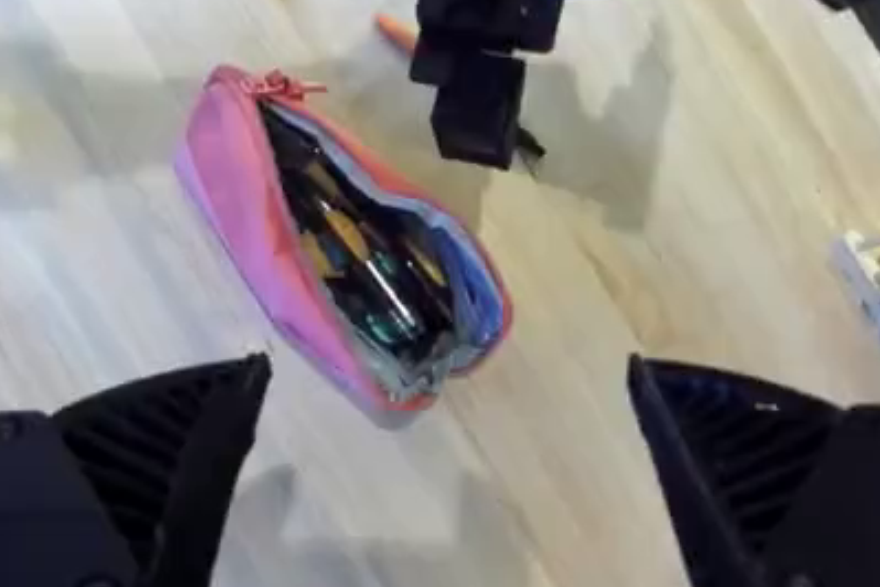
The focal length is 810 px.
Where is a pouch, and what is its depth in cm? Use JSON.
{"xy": [245, 195], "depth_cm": 42.6}
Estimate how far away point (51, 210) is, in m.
0.475
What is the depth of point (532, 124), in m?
0.558
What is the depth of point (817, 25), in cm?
63.0
